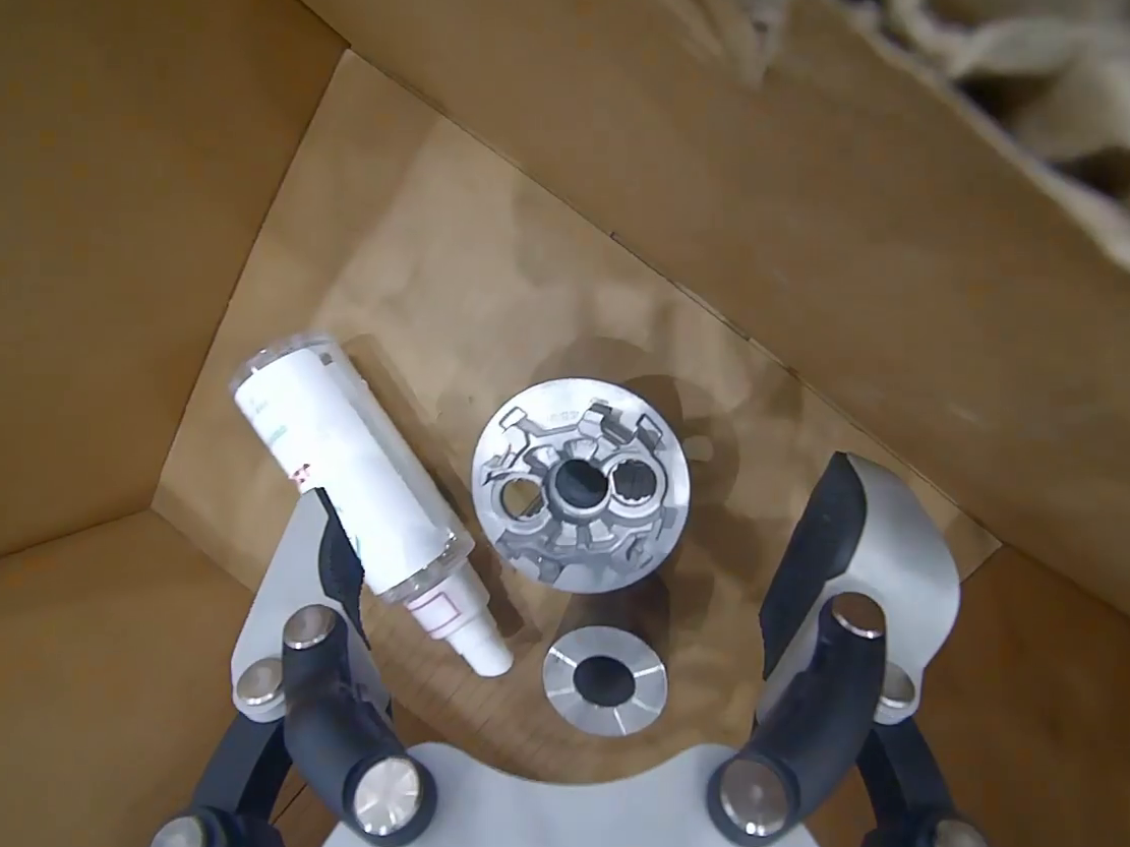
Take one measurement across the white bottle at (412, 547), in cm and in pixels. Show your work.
Real span ≈ 13.7 cm
Endpoints: (268, 349), (504, 673)
Apparent span = √((504 − 268)² + (673 − 349)²) = 401 px
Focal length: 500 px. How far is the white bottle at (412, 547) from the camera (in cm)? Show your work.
Depth = focal length × real span / apparent span = 500 × 13.7 / 401 = 17.1 cm
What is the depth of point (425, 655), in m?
0.210
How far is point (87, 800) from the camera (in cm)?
12.7
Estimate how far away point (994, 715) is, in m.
0.130
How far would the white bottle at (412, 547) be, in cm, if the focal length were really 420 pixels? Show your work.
Depth = focal length × real span / apparent span = 420 × 13.7 / 401 = 14.3 cm
